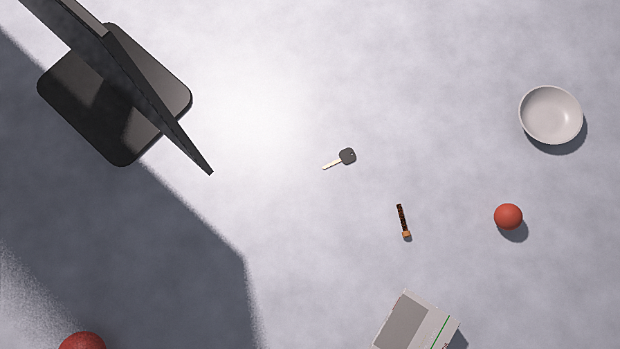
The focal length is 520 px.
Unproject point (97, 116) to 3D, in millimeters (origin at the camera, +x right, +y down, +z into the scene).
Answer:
(-337, -92, 830)

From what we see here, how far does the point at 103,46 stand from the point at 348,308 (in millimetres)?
519

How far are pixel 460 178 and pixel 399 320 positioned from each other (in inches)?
9.41

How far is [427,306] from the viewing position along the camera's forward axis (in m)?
0.710

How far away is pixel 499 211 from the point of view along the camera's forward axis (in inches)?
29.53

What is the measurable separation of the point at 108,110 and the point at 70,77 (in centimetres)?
9.1

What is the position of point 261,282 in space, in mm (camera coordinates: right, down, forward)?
(-70, 157, 763)

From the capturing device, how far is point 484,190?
79.2 centimetres

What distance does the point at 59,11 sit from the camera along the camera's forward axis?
400 mm

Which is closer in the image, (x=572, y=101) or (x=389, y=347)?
(x=389, y=347)

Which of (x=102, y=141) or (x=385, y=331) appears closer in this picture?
(x=385, y=331)

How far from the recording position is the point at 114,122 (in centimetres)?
82.7

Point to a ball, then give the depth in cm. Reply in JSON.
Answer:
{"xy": [508, 217], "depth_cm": 74.1}

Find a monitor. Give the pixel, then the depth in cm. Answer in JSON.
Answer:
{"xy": [99, 99], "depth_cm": 83.8}

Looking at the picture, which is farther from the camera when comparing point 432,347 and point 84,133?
point 84,133

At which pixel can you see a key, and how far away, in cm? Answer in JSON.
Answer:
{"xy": [343, 158], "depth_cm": 80.8}

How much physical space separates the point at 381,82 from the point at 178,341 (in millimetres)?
500

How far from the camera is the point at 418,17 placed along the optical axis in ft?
2.870

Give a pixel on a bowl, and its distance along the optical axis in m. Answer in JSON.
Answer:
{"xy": [550, 114], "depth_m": 0.818}

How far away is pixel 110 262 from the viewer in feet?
2.548

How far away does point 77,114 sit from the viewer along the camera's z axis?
83.2cm
